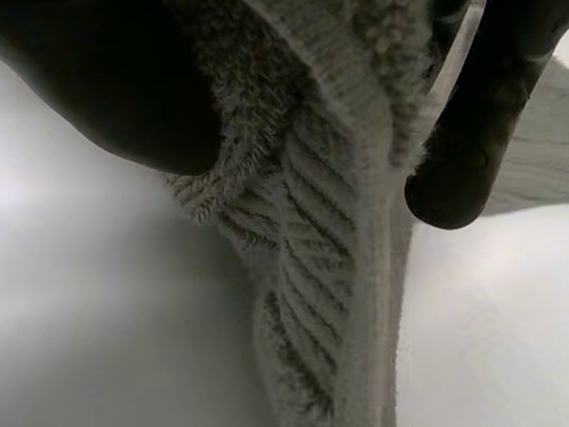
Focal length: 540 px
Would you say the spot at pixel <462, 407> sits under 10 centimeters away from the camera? no
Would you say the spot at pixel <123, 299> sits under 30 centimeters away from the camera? yes
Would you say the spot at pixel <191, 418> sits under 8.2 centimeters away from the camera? no
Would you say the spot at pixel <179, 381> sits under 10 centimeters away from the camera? no
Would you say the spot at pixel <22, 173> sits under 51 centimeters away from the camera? yes
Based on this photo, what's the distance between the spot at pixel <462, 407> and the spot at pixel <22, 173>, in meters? 0.219 meters
